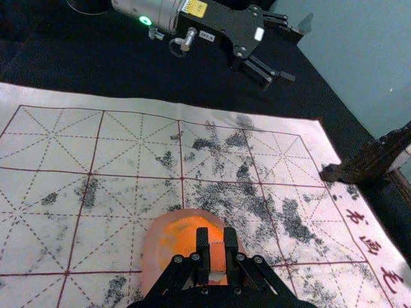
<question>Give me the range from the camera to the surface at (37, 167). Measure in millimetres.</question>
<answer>about 256 mm</answer>
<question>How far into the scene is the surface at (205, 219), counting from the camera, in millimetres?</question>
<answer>about 245 mm</answer>
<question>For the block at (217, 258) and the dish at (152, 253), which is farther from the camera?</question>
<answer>the dish</answer>
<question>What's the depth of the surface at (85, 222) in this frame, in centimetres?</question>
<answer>about 23.0 cm</answer>
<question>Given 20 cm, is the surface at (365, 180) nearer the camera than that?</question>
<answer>no</answer>
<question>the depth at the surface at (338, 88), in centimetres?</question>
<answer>about 53.5 cm</answer>
